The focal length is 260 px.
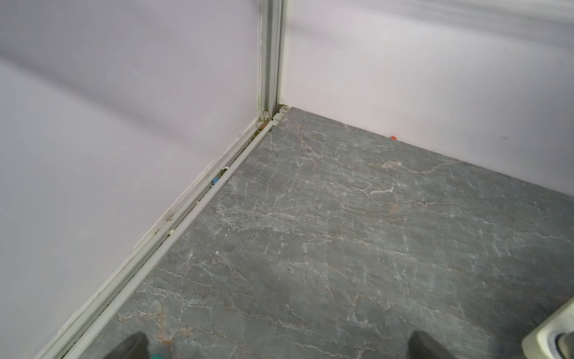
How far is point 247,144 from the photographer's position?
45.3 cm

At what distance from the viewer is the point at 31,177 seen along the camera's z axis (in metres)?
0.20

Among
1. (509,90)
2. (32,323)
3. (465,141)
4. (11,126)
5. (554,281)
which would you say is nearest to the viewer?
(11,126)

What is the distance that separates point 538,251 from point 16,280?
0.56m

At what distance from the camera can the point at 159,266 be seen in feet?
0.89

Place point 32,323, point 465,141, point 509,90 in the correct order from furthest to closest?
point 465,141 → point 509,90 → point 32,323

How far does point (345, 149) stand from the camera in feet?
1.45

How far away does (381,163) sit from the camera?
426 mm

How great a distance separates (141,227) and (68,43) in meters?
0.20

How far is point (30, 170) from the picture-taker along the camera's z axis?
0.20 m

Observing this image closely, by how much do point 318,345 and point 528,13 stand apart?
44.3 cm

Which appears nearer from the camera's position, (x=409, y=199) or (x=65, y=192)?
(x=65, y=192)

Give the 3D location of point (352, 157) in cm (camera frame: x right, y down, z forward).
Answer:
(10.4, -3.2, 43.0)

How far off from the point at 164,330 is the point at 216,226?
0.383 ft

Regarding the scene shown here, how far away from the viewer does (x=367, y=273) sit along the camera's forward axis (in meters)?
0.29

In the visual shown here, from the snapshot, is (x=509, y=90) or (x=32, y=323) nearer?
(x=32, y=323)

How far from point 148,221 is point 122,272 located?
0.07 metres

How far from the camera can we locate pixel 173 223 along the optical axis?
1.143 feet

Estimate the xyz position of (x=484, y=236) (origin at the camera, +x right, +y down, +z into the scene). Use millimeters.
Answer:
(249, 69, 344)

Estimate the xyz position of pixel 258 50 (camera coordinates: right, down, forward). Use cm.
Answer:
(-5.0, -20.7, 46.7)

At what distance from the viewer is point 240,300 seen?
0.839ft

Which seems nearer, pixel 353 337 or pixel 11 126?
pixel 11 126

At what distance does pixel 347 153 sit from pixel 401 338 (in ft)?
0.85
